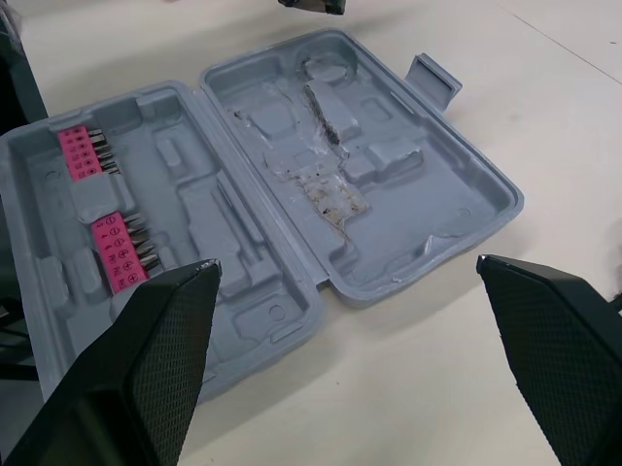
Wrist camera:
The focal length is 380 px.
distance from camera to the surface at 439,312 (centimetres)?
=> 19.5 centimetres.
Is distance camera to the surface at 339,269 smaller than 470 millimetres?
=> Yes.
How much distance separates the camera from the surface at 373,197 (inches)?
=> 8.8 inches.
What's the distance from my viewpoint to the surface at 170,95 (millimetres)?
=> 253 millimetres.
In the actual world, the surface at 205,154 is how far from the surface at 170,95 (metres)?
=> 0.055 metres.
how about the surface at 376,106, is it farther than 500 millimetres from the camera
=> No.
